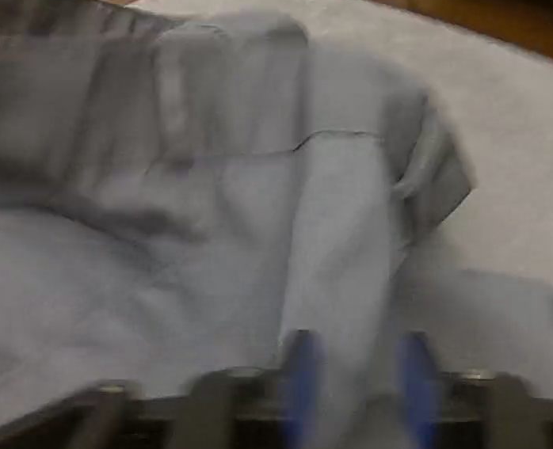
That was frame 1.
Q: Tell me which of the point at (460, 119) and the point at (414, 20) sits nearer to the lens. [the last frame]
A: The point at (460, 119)
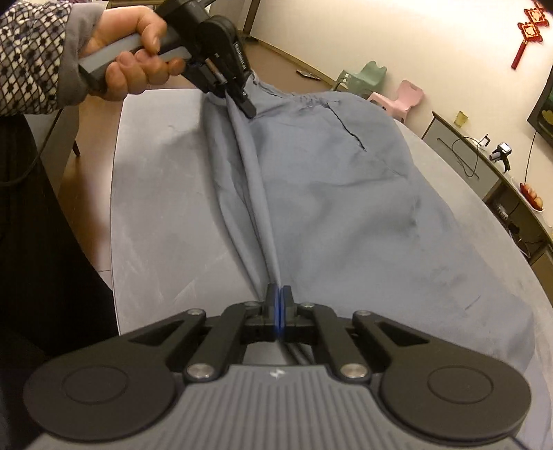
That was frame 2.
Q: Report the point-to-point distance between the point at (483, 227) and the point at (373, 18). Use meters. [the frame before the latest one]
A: 0.275 meters
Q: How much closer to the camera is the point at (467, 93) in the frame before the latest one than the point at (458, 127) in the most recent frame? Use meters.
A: 0.983 meters
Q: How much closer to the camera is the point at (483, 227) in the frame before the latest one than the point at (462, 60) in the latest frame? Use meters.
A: 0.939 meters
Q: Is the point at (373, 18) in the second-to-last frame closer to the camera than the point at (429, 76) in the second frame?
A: Yes
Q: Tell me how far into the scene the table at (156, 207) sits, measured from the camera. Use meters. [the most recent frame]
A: 0.197 meters
